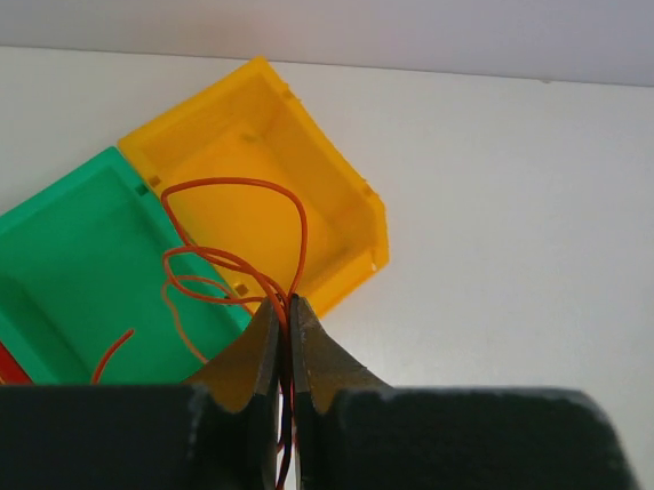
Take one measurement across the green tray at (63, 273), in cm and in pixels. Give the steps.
True size ≈ 11.3 cm
Edges: (8, 349), (180, 242)
Apparent size = √((180 - 8)² + (349 - 242)²) = 203 px
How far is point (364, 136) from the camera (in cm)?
40.9
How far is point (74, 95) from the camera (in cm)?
36.1
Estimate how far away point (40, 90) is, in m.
0.36
